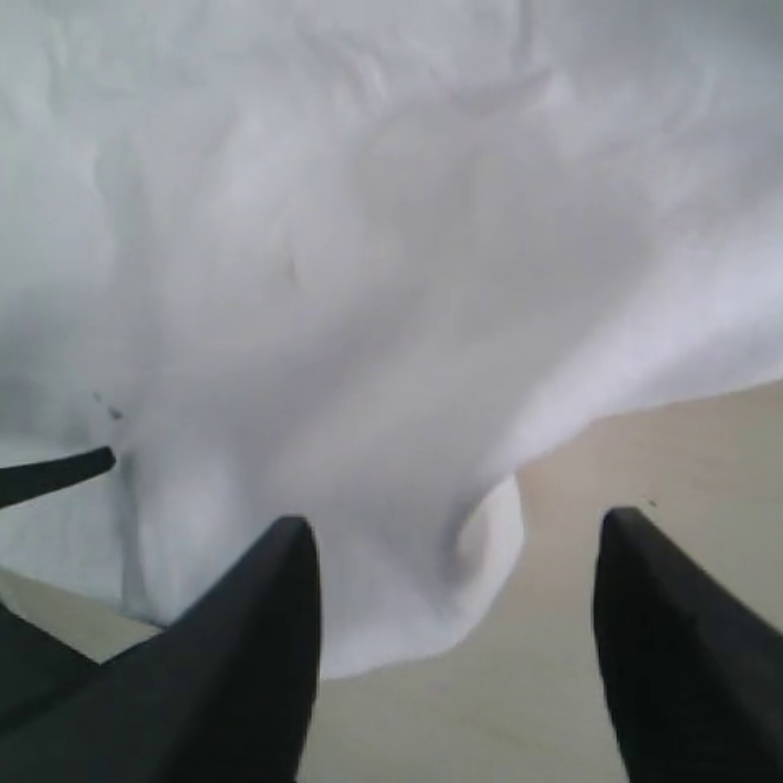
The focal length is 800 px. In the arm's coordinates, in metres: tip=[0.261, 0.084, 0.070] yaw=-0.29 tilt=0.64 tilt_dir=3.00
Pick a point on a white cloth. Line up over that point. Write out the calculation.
White cloth: at (328, 256)
Going straight down, the gripper lands at: (661, 396)
Offset right in the image ≈ -0.076 m
Offset up in the image ≈ 0.021 m
Image right, in the arm's axes = (cos(yaw), sin(yaw)) = (cos(-0.29), sin(-0.29)) = (0.958, -0.286)
Image up, in the arm's axes = (-sin(yaw), cos(yaw)) = (0.286, 0.958)
Move = offset right * image right + offset up * image up = -0.076 * (0.958, -0.286) + 0.021 * (0.286, 0.958) = (-0.067, 0.042) m
Target = tip + move = (0.261, 0.084) + (-0.067, 0.042) = (0.194, 0.126) m
Length of the move = sqrt((-0.067)^2 + 0.042^2) = 0.079 m
Lined up to begin with (within 0.02 m)? 0.079 >= 0.02, so no
